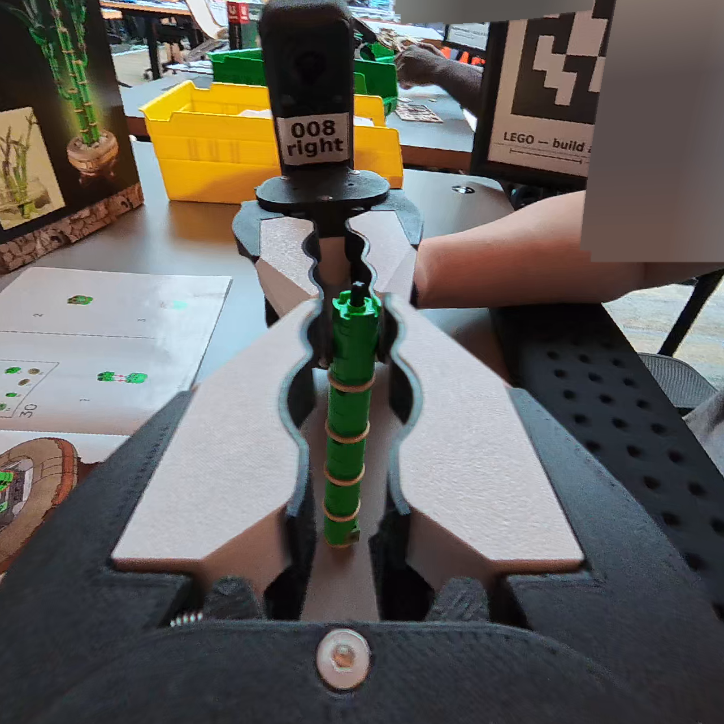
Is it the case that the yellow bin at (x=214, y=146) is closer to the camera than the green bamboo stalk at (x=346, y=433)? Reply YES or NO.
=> NO
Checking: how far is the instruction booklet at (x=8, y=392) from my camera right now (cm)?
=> 27.2 centimetres
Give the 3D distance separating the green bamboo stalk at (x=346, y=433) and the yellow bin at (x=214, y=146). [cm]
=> 45.2 centimetres
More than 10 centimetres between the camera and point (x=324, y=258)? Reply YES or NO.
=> YES
